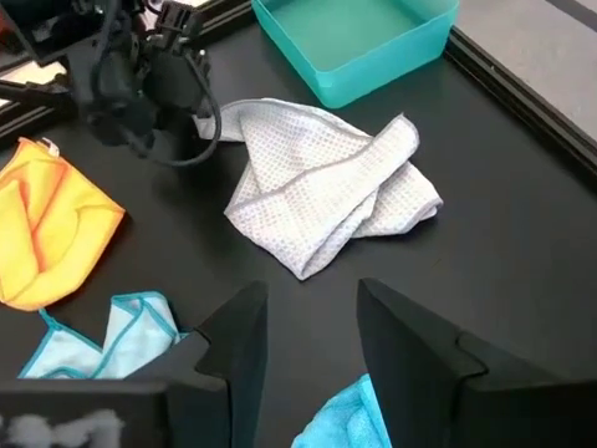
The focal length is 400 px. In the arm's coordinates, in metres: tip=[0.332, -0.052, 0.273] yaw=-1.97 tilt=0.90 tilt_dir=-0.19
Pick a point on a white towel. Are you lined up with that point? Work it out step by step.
White towel: pixel (333, 188)
Spot straight below the gripper: (367, 404)
Offset right in the image ≈ -0.009 m
Offset up in the image ≈ 0.204 m
Image right, in the arm's axes = (cos(yaw), sin(yaw)) = (cos(-1.97), sin(-1.97)) = (-0.389, -0.921)
Image up, in the arm's axes = (-sin(yaw), cos(yaw)) = (0.921, -0.389)
Move = offset right × image right + offset up × image up = -0.009 × (-0.389, -0.921) + 0.204 × (0.921, -0.389) = (0.191, -0.071) m
Target = tip + move = (0.332, -0.052) + (0.191, -0.071) = (0.523, -0.123) m
Distance to move = √(0.191² + (-0.071)²) = 0.204 m
Lined up (within 0.02 m)? 0.204 ≥ 0.02, so no
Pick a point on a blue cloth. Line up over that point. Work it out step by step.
Blue cloth: pixel (142, 334)
Spot straight below the gripper: (367, 404)
Offset right in the image ≈ -0.202 m
Offset up in the image ≈ 0.062 m
Image right, in the arm's axes = (cos(yaw), sin(yaw)) = (cos(-1.97), sin(-1.97)) = (-0.389, -0.921)
Image up, in the arm's axes = (-sin(yaw), cos(yaw)) = (0.921, -0.389)
Move = offset right × image right + offset up × image up = -0.202 × (-0.389, -0.921) + 0.062 × (0.921, -0.389) = (0.136, 0.162) m
Target = tip + move = (0.332, -0.052) + (0.136, 0.162) = (0.468, 0.110) m
Distance to move = √(0.136² + 0.162²) = 0.212 m
Lined up to begin with (within 0.02 m)? 0.212 ≥ 0.02, so no
